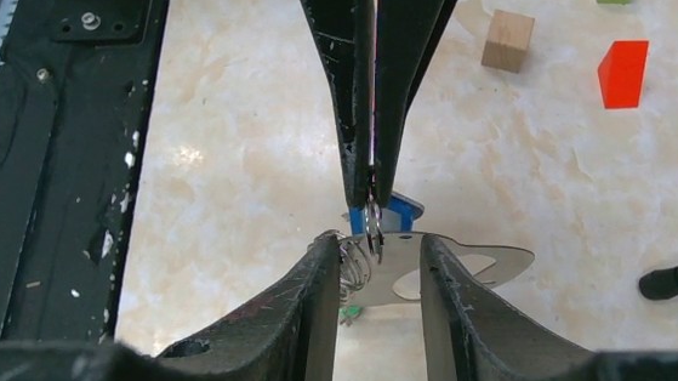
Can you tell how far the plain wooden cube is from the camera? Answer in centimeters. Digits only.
37.3
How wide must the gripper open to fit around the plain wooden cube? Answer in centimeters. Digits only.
3.0
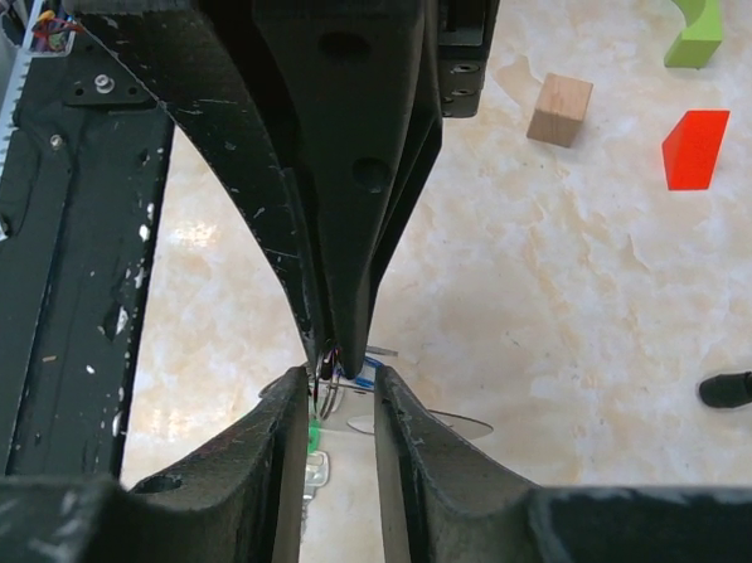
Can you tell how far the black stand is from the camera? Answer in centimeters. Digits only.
28.9
